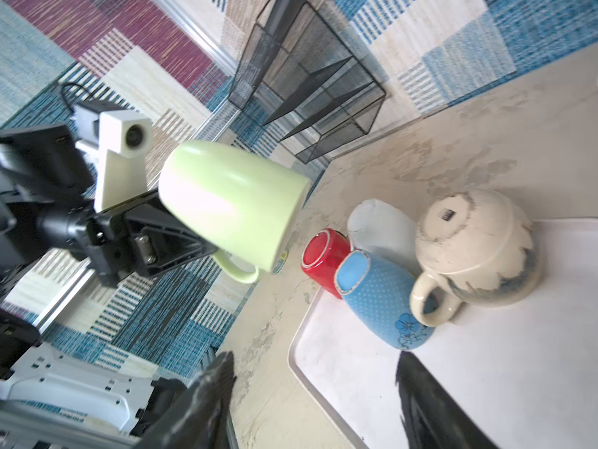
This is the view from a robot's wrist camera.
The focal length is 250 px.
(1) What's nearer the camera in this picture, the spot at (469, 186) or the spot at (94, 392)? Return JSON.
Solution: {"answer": "spot at (469, 186)"}
